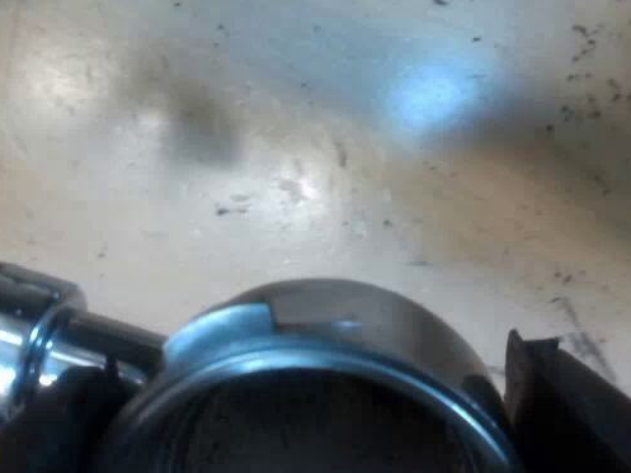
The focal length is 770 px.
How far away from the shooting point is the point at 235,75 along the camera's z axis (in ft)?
0.892

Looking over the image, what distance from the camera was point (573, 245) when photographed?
9.98 inches

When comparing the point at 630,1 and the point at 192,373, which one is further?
the point at 630,1

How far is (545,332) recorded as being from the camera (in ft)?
0.860

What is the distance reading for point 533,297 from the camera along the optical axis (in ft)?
0.854

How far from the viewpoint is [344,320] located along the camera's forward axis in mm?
106

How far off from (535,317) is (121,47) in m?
0.173

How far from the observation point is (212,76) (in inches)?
10.79

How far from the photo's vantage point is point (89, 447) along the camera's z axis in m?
0.098

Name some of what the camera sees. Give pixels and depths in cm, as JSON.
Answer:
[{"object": "holder", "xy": [316, 316], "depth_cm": 10.7}, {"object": "counter", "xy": [267, 127], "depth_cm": 27.3}]

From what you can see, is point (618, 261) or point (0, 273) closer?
point (0, 273)

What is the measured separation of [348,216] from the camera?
27.2 cm

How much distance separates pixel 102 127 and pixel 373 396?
0.201m

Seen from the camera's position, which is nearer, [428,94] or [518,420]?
[518,420]

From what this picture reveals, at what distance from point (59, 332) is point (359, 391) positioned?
49 millimetres

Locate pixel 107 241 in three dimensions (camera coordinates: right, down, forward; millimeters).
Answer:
(-81, 2, 300)

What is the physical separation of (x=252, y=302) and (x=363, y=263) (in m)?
0.163

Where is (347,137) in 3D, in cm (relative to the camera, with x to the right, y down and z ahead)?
(1.1, -3.4, 26.6)
